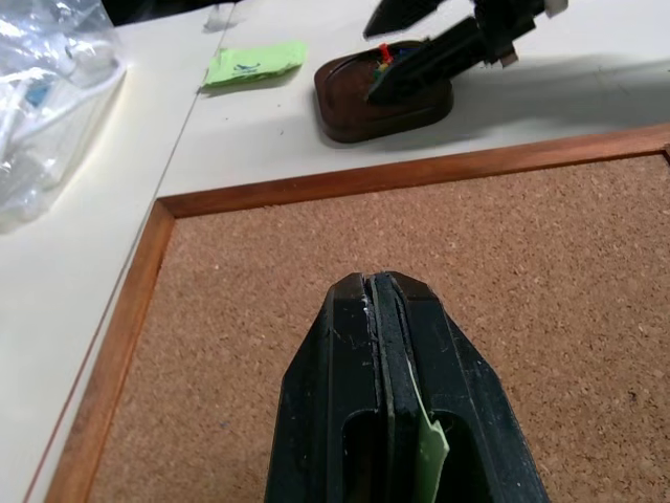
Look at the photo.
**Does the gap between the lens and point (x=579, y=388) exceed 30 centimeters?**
no

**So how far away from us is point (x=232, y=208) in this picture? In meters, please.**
~0.254 meters

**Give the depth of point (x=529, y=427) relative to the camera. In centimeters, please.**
~14.8 centimeters

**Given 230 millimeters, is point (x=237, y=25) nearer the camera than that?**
no

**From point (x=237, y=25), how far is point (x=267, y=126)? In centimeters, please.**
~20.1 centimeters

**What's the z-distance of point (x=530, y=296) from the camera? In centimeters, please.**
~17.8 centimeters

